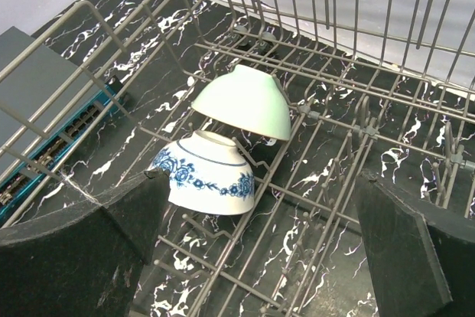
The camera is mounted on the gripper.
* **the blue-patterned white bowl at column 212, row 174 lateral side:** Left.
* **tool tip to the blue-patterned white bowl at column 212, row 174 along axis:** 8.8 centimeters.
